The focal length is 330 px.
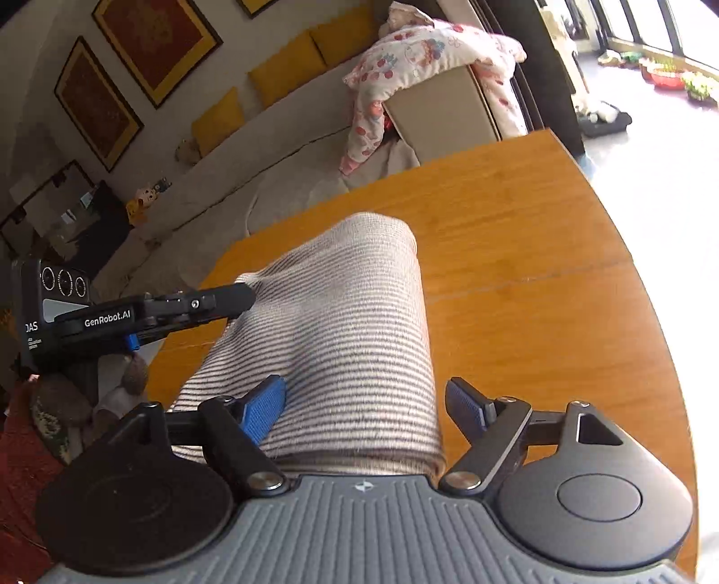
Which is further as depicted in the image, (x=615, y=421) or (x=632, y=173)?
(x=632, y=173)

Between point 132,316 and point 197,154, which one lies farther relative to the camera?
point 197,154

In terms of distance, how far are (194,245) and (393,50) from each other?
111.5 cm

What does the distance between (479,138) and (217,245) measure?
3.228 feet

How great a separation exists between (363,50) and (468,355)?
4.895ft

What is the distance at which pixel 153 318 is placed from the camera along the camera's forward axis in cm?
16.0

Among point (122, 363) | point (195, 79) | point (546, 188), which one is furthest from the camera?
point (195, 79)

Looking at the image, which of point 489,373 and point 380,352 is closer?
point 380,352

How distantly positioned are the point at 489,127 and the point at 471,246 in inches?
25.14

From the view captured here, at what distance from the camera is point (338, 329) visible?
15.3 centimetres

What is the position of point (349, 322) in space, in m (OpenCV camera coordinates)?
(-0.006, 0.008, 0.153)

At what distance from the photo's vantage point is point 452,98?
0.669 m

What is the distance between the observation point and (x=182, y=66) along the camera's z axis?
55.01 inches

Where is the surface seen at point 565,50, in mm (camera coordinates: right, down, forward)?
(906, -1139, 969)

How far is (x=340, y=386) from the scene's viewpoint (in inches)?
5.15

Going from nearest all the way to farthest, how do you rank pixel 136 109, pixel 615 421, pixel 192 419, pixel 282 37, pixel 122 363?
pixel 192 419
pixel 615 421
pixel 122 363
pixel 282 37
pixel 136 109

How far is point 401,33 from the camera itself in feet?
2.041

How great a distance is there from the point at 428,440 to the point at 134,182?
2.893m

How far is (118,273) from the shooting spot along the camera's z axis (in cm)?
192.3

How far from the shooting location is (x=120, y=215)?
2253 mm

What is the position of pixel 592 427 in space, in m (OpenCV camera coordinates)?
(0.060, 0.033, 0.069)

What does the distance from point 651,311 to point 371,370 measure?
0.163 m

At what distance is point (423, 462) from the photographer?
0.106 meters
